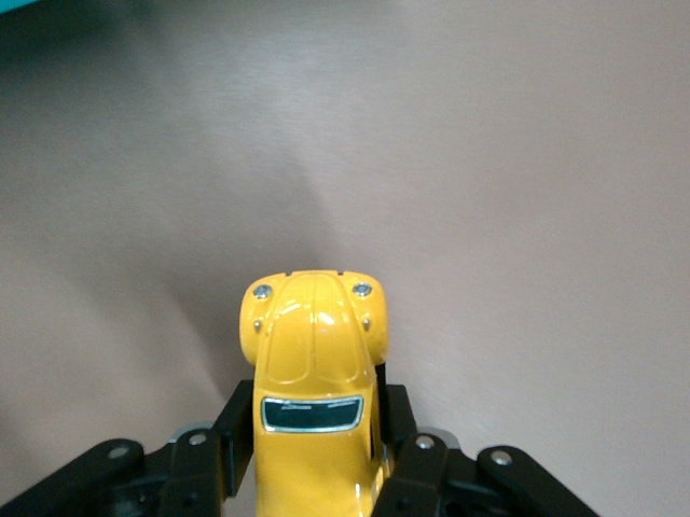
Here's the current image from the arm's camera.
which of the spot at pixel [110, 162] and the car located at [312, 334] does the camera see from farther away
The spot at pixel [110, 162].
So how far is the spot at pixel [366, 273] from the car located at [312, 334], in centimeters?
7.7 centimeters.
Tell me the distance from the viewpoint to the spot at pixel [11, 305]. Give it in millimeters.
181 millimeters.
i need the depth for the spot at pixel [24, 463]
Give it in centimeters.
19.1 centimeters.
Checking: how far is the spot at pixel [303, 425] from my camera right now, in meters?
0.123 meters.
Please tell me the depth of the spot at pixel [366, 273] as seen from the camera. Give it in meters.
0.198 meters.
